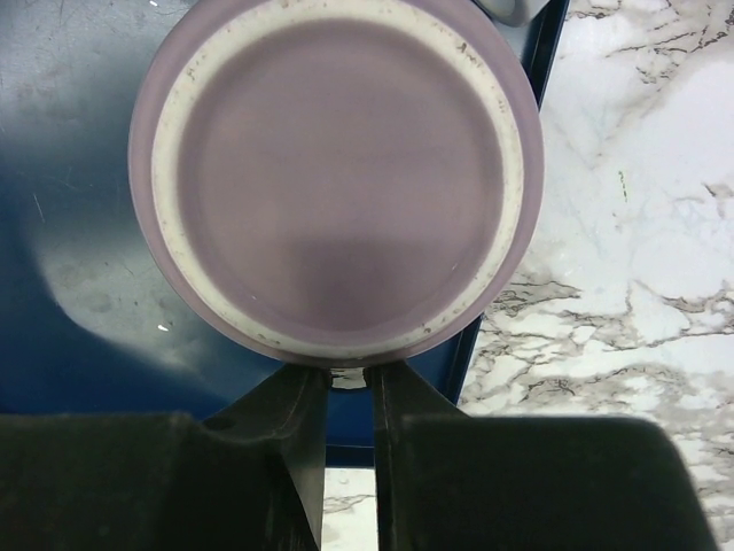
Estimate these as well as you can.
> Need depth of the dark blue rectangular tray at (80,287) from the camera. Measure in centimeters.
It's roughly 17.9 centimeters from the lens.
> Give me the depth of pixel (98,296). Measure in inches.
About 7.1 inches.
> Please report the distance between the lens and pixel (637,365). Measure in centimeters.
Looks like 21.4 centimeters.
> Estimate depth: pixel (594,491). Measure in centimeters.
Roughly 3.1 centimeters from the viewpoint.
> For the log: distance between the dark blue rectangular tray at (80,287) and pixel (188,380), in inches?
Estimated: 2.3 inches.
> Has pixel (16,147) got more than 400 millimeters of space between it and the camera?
No
